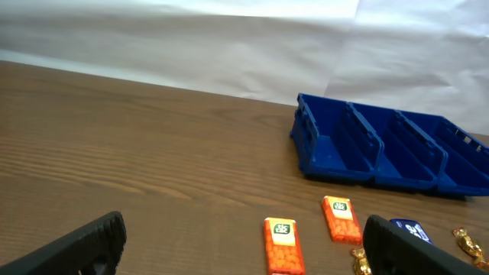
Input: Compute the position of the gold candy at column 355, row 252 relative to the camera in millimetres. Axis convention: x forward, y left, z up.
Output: (286, -135, -133)
